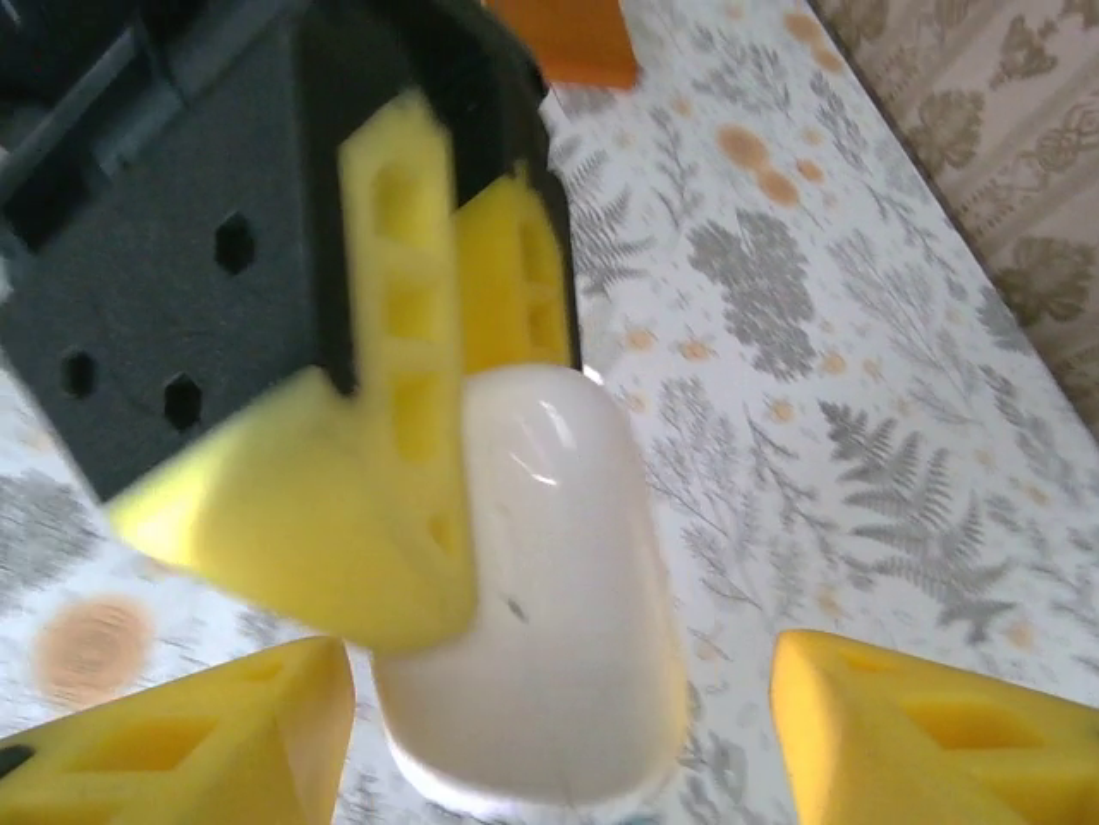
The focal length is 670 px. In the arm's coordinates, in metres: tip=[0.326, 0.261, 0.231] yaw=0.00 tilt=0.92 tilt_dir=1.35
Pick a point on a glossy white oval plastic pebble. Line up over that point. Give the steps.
Glossy white oval plastic pebble: pixel (555, 705)
Going straight down, the gripper lands at: (563, 667)
Gap right in the image ≈ -0.004 m
Gap up in the image ≈ -0.006 m
Image right, in the arm's axes = (cos(yaw), sin(yaw)) = (cos(0.00), sin(0.00)) = (1.000, 0.000)
Image up, in the arm's axes = (-sin(yaw), cos(yaw)) = (0.000, 1.000)
Move = gap right × image right + gap up × image up = -0.004 × (1.000, 0.000) + (-0.006) × (0.000, 1.000) = (-0.004, -0.006) m
Goal = tip + move = (0.326, 0.261) + (-0.004, -0.006) = (0.322, 0.255) m
Distance to move = √((-0.004)² + (-0.006)²) = 0.007 m
Lined up to begin with (within 0.02 m)? 0.007 < 0.02, so yes
